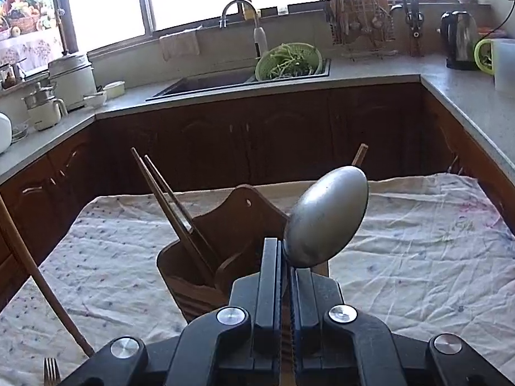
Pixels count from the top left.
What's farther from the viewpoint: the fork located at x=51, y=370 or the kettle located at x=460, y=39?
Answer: the kettle
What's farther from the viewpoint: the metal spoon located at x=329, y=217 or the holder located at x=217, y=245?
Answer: the holder
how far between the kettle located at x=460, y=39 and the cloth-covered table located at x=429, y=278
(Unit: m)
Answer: 1.079 m
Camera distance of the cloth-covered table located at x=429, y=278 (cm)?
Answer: 39.2 cm
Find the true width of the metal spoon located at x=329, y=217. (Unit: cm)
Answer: 2.0 cm
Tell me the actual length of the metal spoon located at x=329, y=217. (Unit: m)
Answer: 0.035 m
